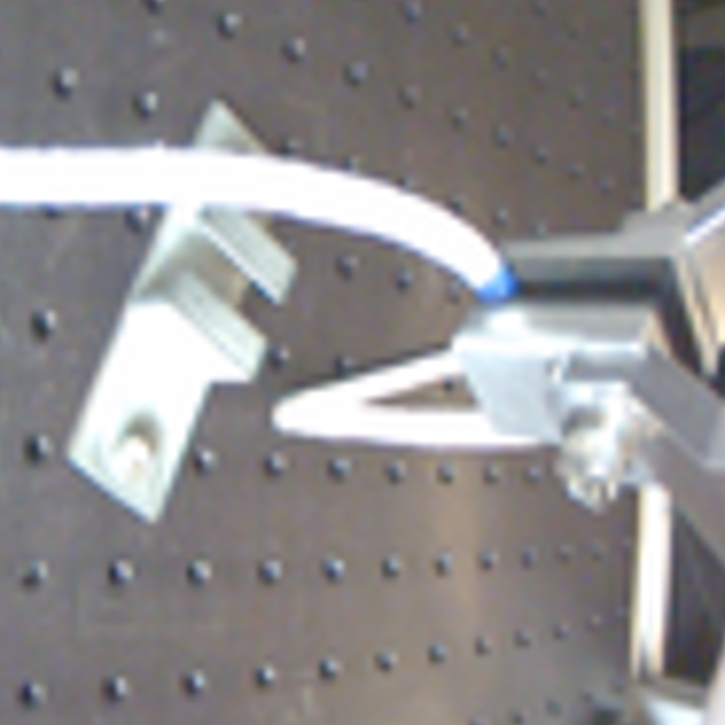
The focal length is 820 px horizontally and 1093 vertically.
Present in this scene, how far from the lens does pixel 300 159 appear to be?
0.256m

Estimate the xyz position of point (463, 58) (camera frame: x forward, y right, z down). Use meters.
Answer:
(0.305, 0.039, -0.087)

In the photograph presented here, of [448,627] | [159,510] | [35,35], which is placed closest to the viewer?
[35,35]

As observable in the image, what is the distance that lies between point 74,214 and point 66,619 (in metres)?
0.082

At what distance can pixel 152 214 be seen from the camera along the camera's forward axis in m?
0.224

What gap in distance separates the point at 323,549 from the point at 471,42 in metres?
0.156

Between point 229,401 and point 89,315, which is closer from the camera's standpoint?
point 89,315

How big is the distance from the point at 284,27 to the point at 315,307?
0.225 feet

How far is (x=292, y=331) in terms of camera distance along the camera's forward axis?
25.4 cm

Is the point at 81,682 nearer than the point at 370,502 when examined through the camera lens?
Yes

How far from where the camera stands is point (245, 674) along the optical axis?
242 mm

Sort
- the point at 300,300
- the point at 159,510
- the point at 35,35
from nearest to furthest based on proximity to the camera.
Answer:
the point at 35,35, the point at 159,510, the point at 300,300

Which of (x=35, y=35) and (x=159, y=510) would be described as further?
(x=159, y=510)

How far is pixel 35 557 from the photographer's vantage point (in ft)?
0.660

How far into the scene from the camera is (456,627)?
0.980ft

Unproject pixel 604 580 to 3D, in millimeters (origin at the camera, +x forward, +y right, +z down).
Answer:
(362, 111, 75)

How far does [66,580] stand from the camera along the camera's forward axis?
0.206 metres

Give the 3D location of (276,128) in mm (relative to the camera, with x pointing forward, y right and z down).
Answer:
(251, -27, -55)

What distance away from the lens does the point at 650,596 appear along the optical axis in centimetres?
39.2

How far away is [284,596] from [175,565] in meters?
0.039

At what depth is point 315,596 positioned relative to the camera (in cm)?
25.8

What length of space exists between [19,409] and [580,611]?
0.822ft
